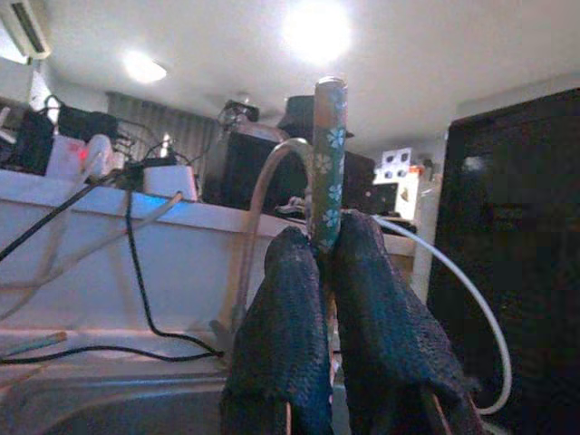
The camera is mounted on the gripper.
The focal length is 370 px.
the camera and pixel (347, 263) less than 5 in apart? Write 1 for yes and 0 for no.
1
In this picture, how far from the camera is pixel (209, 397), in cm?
Around 50 cm.
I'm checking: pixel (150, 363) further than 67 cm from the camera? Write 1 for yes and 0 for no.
0
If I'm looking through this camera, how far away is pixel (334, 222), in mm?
Depth: 94 mm.
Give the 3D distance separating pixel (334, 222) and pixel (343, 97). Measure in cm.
My estimate is 3 cm.
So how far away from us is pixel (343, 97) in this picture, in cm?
The camera is 9 cm from pixel (343, 97).
